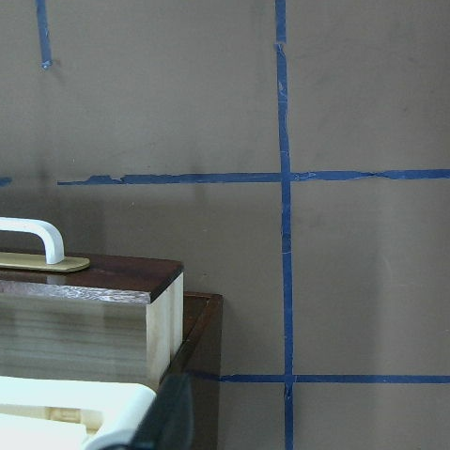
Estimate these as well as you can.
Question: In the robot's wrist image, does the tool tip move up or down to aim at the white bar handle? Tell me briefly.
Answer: Should be up.

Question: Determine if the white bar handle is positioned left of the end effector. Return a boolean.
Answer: True

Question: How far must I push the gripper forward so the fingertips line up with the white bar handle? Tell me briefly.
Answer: That'd be 8.1 in.

